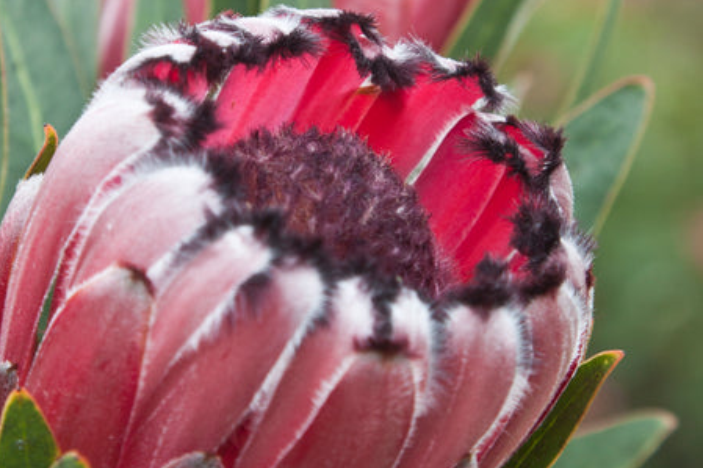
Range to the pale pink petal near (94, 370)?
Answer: 228 mm
